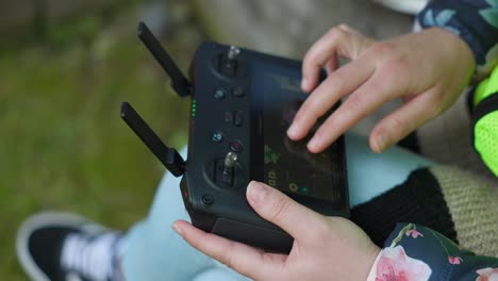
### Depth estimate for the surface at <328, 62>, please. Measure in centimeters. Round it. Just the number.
82

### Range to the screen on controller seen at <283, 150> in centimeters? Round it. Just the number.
74

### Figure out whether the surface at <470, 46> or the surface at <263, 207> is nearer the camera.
surface at <263, 207>

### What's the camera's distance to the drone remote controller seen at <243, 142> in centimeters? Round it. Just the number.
73

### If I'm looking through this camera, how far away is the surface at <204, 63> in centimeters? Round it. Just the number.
78

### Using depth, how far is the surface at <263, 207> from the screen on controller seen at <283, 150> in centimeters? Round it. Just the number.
8

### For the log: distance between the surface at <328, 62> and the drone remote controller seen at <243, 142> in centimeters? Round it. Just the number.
14

